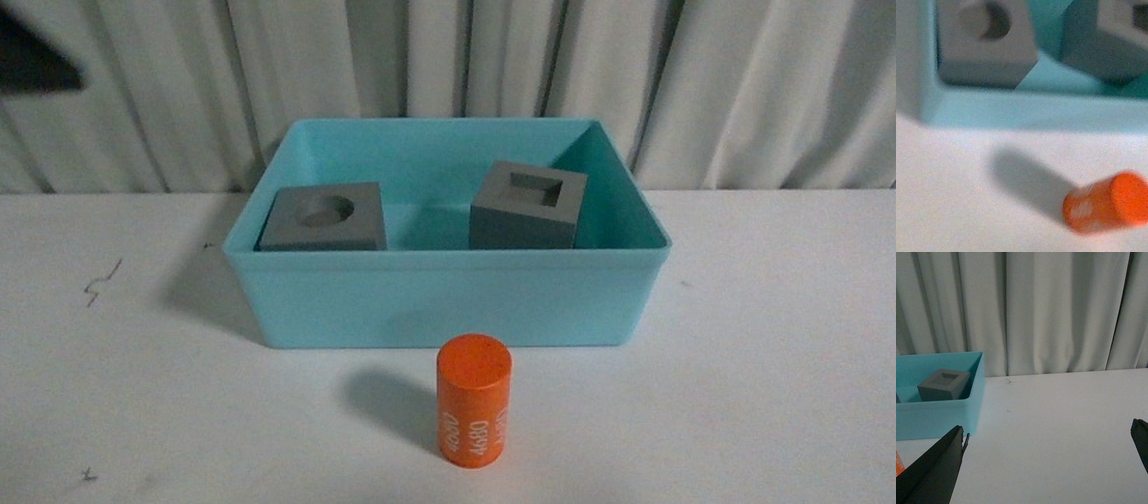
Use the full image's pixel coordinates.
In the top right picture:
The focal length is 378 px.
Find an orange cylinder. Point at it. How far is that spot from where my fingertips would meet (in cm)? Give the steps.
Where the fingertips would meet: at (1003, 169), depth ~ 10.2 cm
Orange cylinder: at (1109, 202), depth ~ 31.0 cm
Forward = object depth - fingertip depth = 31.0 - 10.2 = 20.8 cm
Right of the fingertips ~ 10.5 cm
Down from the fingertips ~ 7.1 cm
Straight-line distance = sqrt(forward**2 + right**2 + down**2) = sqrt(20.8**2 + 10.5**2 + 7.1**2) = 24.4 cm
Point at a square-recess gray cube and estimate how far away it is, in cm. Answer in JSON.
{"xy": [1093, 47], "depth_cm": 41.1}
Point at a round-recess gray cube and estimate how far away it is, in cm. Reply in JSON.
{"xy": [963, 51], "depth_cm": 32.3}
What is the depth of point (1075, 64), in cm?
44.7
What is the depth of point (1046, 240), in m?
0.360
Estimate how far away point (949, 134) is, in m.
0.376
